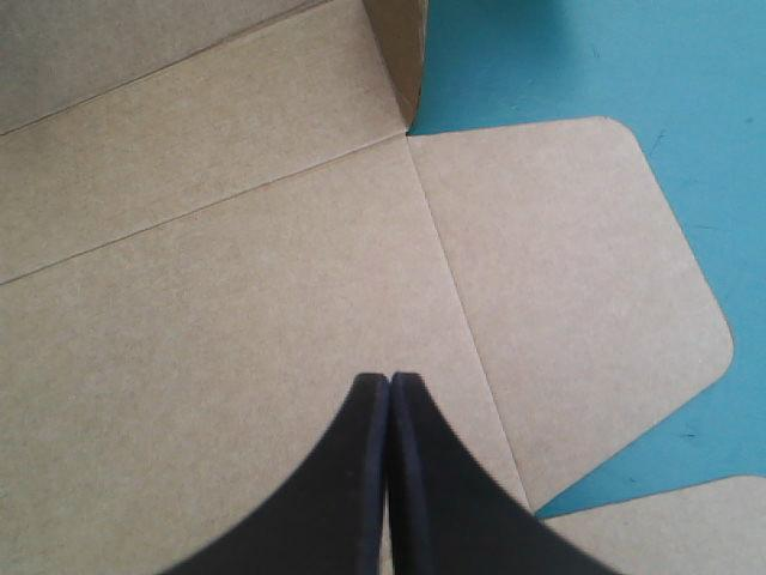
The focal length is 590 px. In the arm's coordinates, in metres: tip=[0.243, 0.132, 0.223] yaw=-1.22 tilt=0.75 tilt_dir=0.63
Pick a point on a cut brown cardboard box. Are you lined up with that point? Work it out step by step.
Cut brown cardboard box: at (232, 238)
Going straight down, the gripper lands at: (462, 447)
Error right in the picture ≈ -0.113 m
Error up in the picture ≈ 0.100 m
Picture right, in the arm's axes = (cos(yaw), sin(yaw)) = (cos(-1.22), sin(-1.22)) = (0.344, -0.939)
Picture up, in the arm's axes = (-sin(yaw), cos(yaw)) = (0.939, 0.344)
Move = error right × picture right + error up × picture up = -0.113 × (0.344, -0.939) + 0.100 × (0.939, 0.344) = (0.055, 0.141) m
New position = tip + move = (0.243, 0.132) + (0.055, 0.141) = (0.298, 0.273) m
Length of the move = √(0.055² + 0.141²) = 0.151 m
Lined up (within 0.02 m)? 0.151 ≥ 0.02, so no
